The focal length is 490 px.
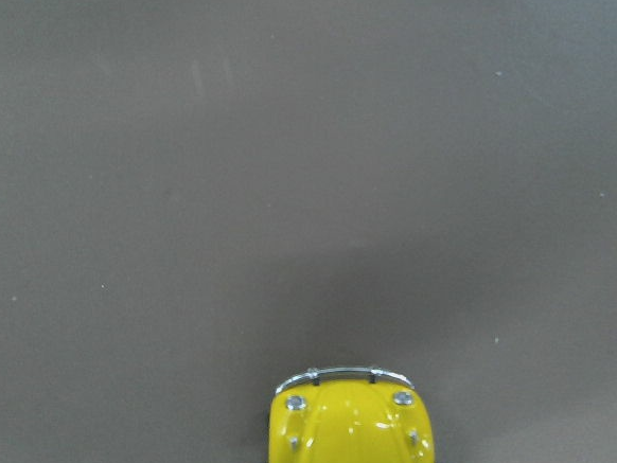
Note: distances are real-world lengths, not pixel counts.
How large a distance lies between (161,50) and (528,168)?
6.01 inches

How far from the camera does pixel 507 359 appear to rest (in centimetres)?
17.5

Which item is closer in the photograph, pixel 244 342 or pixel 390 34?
pixel 244 342

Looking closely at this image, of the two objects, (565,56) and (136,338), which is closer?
(136,338)

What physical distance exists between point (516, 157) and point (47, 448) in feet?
0.647

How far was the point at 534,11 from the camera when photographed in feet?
0.693

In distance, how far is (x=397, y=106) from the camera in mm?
196

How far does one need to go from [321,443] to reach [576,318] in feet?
0.364

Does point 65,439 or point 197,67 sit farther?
point 197,67

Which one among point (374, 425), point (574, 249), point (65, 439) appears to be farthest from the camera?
point (574, 249)

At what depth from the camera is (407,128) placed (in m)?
0.194

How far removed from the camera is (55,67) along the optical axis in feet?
0.624

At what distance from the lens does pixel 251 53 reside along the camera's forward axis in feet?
0.647

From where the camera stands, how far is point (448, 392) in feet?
0.563

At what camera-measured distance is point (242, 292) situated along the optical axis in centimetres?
17.4

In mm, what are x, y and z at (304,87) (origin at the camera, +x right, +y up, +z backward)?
(-1, 57, -195)

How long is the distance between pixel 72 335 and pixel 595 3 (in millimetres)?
252

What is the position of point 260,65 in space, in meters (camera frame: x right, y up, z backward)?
(-0.019, 0.067, -0.196)

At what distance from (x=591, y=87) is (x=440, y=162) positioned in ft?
0.249

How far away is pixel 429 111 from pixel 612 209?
0.081 metres

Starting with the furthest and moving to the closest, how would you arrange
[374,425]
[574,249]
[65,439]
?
[574,249], [65,439], [374,425]

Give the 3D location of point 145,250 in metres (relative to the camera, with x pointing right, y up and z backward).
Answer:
(-0.058, -0.007, -0.176)

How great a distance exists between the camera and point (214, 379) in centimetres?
16.7
